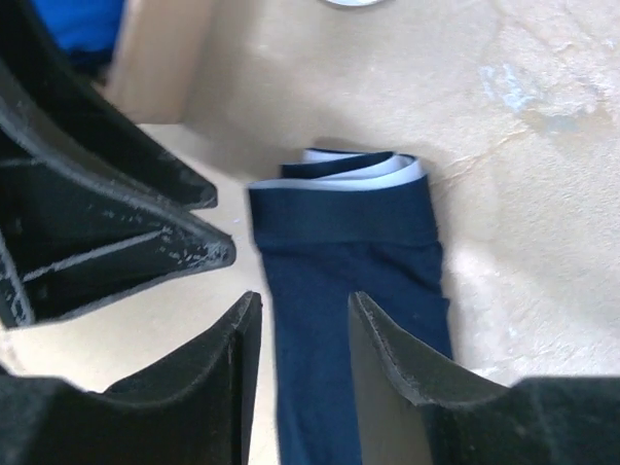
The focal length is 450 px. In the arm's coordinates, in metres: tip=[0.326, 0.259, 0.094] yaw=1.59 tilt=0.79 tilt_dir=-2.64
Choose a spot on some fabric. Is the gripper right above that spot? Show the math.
Fabric: at (344, 226)
Spot straight below the gripper: (366, 259)
Offset right in the picture ≈ -0.009 m
Offset up in the picture ≈ 0.015 m
Picture right, in the arm's axes = (cos(yaw), sin(yaw)) = (cos(1.59), sin(1.59)) = (-0.019, 1.000)
Picture up, in the arm's axes = (-sin(yaw), cos(yaw)) = (-1.000, -0.019)
Move = offset right × picture right + offset up × picture up = -0.009 × (-0.019, 1.000) + 0.015 × (-1.000, -0.019) = (-0.015, -0.009) m
Goal = tip + move = (0.326, 0.259) + (-0.015, -0.009) = (0.311, 0.250) m
Length of the move = √((-0.015)² + (-0.009)²) = 0.017 m
Lined up (within 0.02 m)? 0.017 < 0.02, so yes
